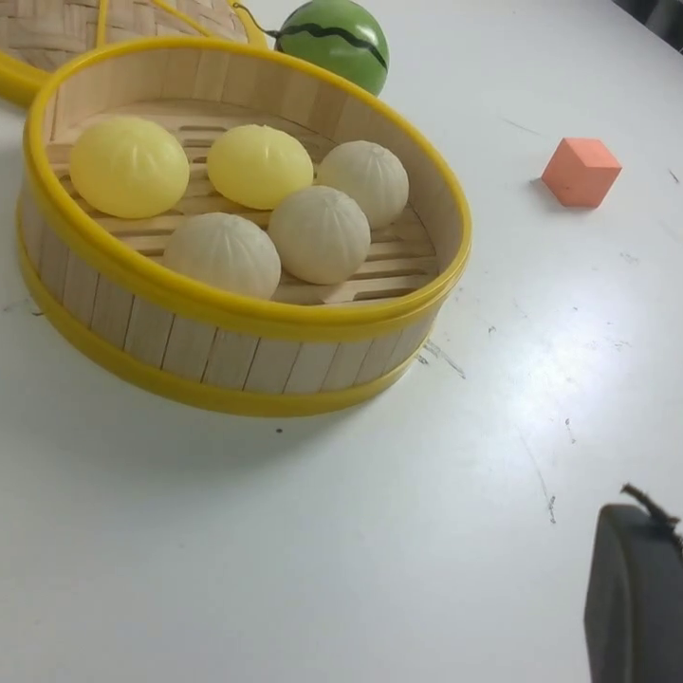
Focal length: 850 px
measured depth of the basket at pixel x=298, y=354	37.0cm
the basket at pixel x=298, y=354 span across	19.6cm
